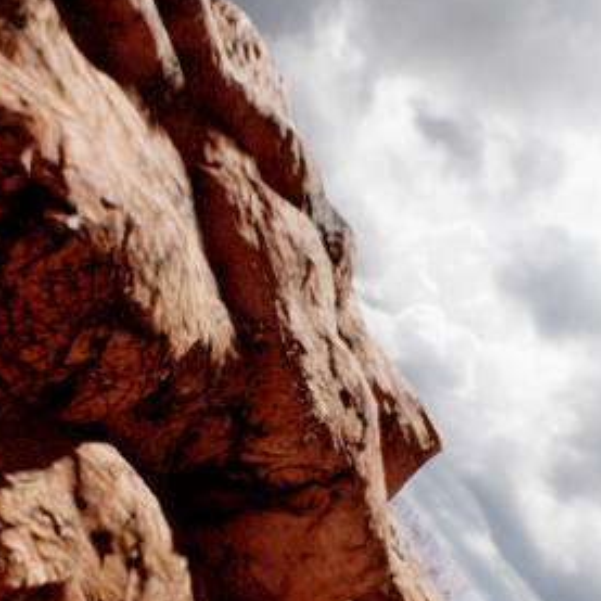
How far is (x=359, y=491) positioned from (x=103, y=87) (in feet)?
70.8

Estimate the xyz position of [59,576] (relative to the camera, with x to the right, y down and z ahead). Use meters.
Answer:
(-7.07, 8.05, 18.88)

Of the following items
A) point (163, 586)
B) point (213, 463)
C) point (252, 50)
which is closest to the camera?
point (163, 586)

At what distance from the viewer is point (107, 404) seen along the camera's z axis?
2305 cm

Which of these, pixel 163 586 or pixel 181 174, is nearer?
pixel 163 586

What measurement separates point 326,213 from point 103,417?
19127mm

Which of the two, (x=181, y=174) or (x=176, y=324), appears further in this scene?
(x=181, y=174)

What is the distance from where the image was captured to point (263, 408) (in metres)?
30.0

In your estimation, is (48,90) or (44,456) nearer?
(44,456)

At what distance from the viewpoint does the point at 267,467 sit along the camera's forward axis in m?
30.9

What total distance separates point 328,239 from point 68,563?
23.3 m

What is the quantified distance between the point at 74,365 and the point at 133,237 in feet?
14.1

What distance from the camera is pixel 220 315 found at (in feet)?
95.2

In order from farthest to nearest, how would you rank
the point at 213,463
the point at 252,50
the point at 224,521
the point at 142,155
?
the point at 252,50, the point at 224,521, the point at 213,463, the point at 142,155

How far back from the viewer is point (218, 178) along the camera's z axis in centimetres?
3174

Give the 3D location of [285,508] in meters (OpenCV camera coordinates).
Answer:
(-0.81, 10.29, 33.06)

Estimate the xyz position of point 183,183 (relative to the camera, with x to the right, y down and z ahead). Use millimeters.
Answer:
(-5073, -4792, 30097)

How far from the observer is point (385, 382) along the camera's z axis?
137 ft

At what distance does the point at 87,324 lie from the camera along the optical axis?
2014 centimetres

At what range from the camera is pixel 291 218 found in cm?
3499

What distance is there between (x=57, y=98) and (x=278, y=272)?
1298 cm

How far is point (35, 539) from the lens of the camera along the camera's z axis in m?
18.8

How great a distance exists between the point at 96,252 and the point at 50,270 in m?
1.36
